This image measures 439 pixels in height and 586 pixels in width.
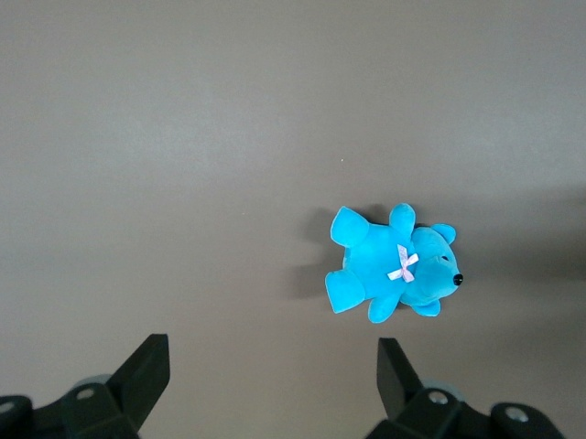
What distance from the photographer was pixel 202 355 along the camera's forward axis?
1.938 ft

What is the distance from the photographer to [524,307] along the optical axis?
0.553 meters

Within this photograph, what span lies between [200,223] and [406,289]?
32.9 centimetres

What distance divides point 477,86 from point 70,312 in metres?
0.727

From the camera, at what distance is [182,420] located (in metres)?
0.615

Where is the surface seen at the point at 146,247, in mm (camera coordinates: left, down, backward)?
(236, 37, -564)

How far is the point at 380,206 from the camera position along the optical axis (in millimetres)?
537

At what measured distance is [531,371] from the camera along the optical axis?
570 millimetres

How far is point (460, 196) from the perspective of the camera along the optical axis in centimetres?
53.0

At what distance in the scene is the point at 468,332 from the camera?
22.14 inches

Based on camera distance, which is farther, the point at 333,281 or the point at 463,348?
the point at 463,348

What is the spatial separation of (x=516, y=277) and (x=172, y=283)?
21.33 inches

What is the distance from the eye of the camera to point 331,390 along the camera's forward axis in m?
0.592

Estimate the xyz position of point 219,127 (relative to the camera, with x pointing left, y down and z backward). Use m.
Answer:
(0.114, -0.145, -0.530)

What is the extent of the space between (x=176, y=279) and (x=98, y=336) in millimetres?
173

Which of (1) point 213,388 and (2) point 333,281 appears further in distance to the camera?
(1) point 213,388

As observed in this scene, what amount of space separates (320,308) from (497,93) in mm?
414

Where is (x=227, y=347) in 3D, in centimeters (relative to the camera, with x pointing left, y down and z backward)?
(11.3, 20.3, -58.7)

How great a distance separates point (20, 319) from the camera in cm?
59.4

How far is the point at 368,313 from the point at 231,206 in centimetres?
27.9
